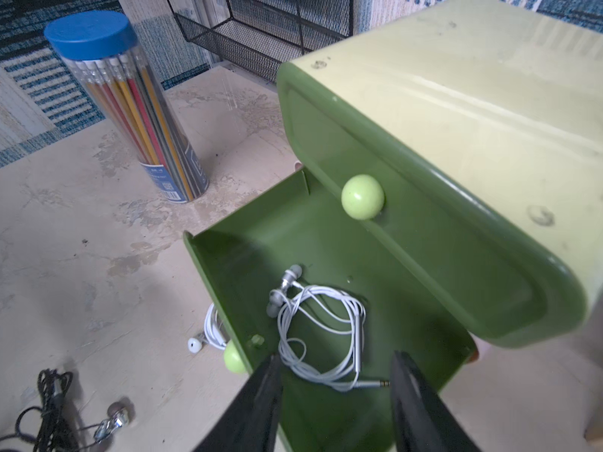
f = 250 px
* **fingertip-to-round knob seen at (361,195) lateral offset:** right 13 millimeters
* **the round knob seen at (361,195) ahead of fingertips along the gripper's pointing direction:** 68 millimeters
* **wrist-cam vertical offset from the gripper axis to the round knob seen at (361,195):** up 39 millimeters
